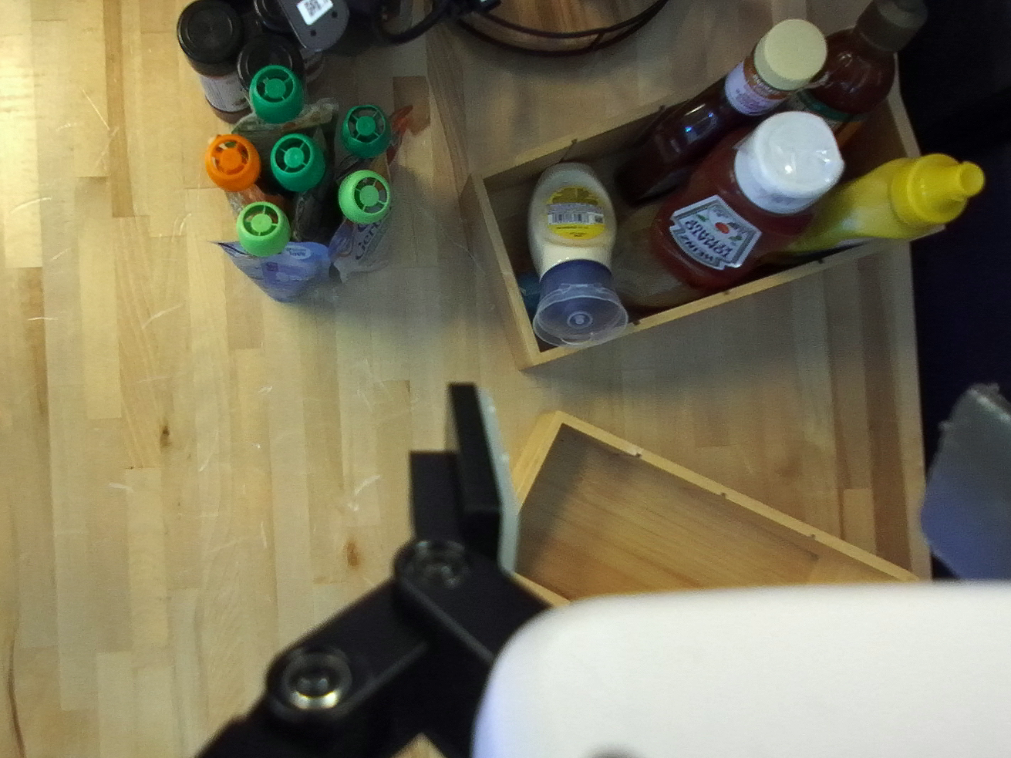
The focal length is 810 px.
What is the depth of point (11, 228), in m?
0.63
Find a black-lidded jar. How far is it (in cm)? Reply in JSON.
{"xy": [206, 42], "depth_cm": 53.2}
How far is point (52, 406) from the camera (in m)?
0.63
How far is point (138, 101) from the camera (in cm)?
63.6
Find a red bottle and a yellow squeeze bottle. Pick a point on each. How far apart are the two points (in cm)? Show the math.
Red bottle: pixel (740, 212), depth: about 48.4 cm
Yellow squeeze bottle: pixel (894, 203), depth: about 47.4 cm
Gap across the image: about 8.6 cm
Depth gap = 48.4 - 47.4 = 1.0 cm
Total distance = sqrt(gap across the image^2 + depth gap^2) = sqrt(8.6^2 + 1.0^2) = 8.7 cm
